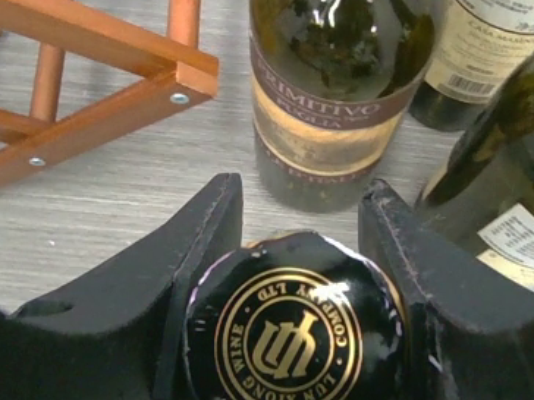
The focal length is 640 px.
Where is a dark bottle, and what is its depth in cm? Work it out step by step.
Location: (292, 327)
Edge pixels: (184, 345), (402, 345)
Size in the image = 402 - 184 = 218 px
Physical size: about 2.8 cm
Distance from the camera = focal length * physical size / size in the image = 640 * 2.8 / 218 = 8.2 cm
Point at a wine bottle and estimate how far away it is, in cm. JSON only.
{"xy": [345, 5], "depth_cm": 20.5}
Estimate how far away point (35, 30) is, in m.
0.205
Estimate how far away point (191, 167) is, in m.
0.395
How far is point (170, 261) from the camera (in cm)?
9.3
